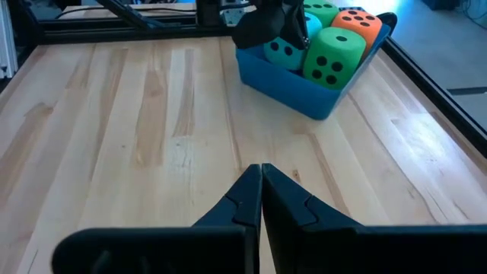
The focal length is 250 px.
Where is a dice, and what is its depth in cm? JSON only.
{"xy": [337, 46], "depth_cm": 37.6}
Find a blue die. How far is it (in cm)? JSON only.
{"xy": [284, 55], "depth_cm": 44.0}
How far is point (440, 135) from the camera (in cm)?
37.4
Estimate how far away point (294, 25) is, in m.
0.35
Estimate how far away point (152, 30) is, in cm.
52.2
